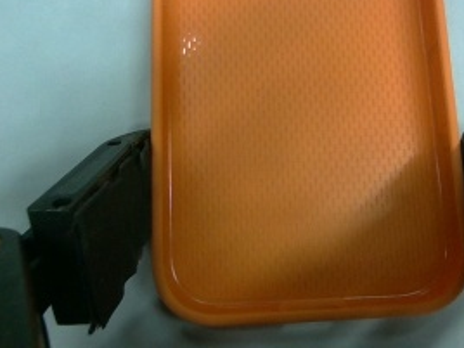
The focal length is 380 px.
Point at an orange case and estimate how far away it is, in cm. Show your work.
Position in the image: (309, 220)
Endpoints: (153, 128), (456, 128)
Apparent size = 456 − 153 = 303 px
True size ≈ 7.1 cm
Depth = focal length × true size / apparent size = 380 × 7.1 / 303 = 8.9 cm
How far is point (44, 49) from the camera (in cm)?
10.5
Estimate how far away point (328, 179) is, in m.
0.090
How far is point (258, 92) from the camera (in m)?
0.093
